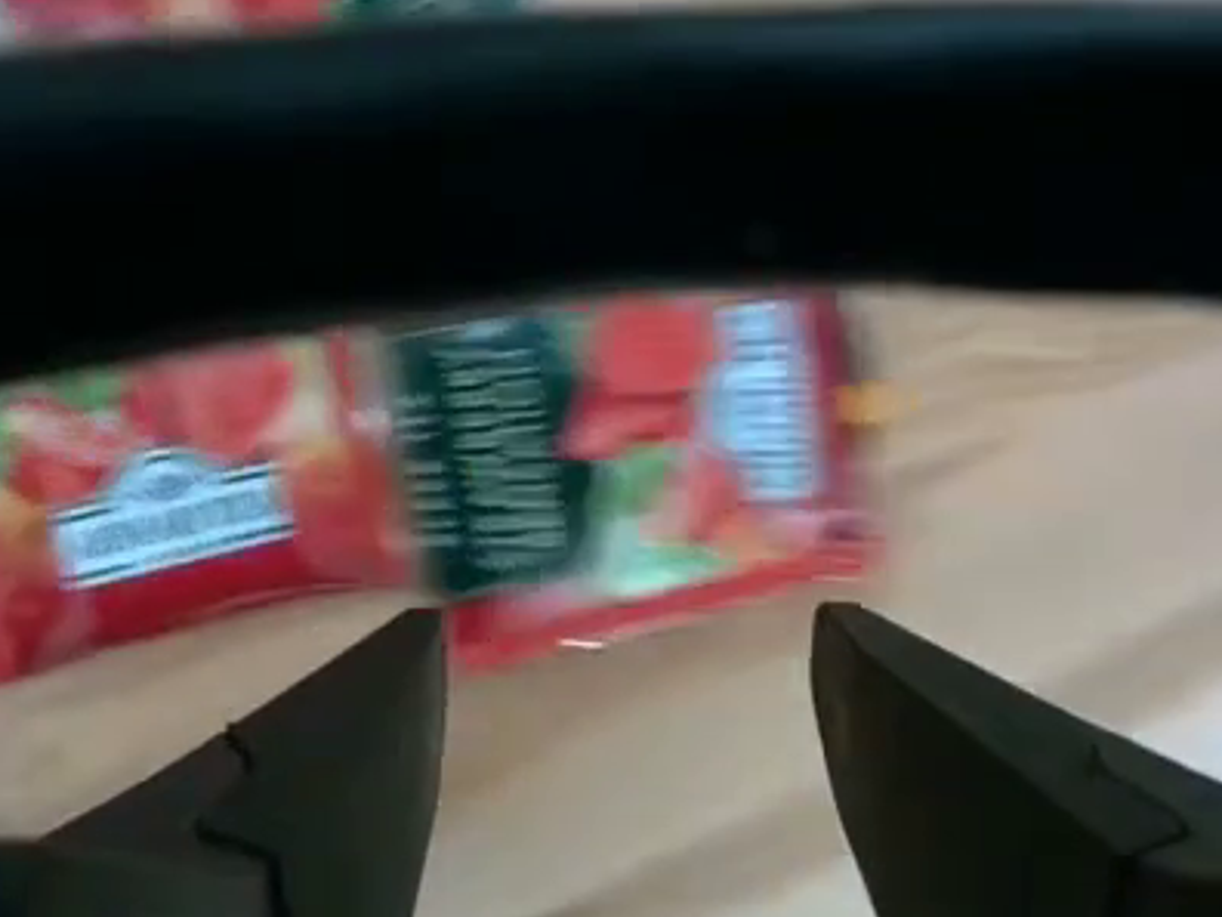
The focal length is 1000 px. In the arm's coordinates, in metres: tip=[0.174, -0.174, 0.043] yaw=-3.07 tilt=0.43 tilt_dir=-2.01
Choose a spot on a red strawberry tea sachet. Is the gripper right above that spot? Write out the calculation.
Red strawberry tea sachet: at (624, 430)
Where the gripper would land: (526, 602)
Offset right in the image ~ 0.017 m
Offset up in the image ~ 0.029 m
Image right, in the arm's axes = (cos(yaw), sin(yaw)) = (cos(-3.07), sin(-3.07)) = (-0.997, -0.072)
Image up, in the arm's axes = (-sin(yaw), cos(yaw)) = (0.072, -0.997)
Move = offset right * image right + offset up * image up = 0.017 * (-0.997, -0.072) + 0.029 * (0.072, -0.997) = (-0.015, -0.030) m
New position = tip + move = (0.174, -0.174) + (-0.015, -0.030) = (0.159, -0.204) m
Distance to move = sqrt((-0.015)**2 + (-0.030)**2) = 0.034 m
Lined up (within 0.02 m)? 0.034 >= 0.02, so no
